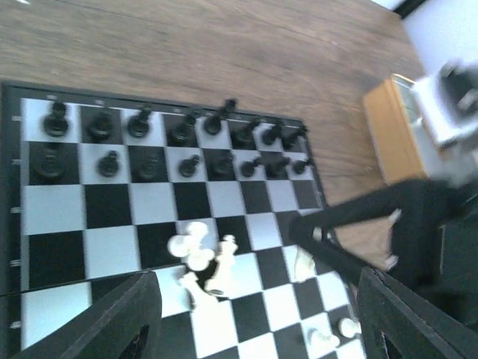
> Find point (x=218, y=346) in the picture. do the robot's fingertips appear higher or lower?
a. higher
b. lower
a
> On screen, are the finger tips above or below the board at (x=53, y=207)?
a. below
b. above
a
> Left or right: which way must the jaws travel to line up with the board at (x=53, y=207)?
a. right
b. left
b
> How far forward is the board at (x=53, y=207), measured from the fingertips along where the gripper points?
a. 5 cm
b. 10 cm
b
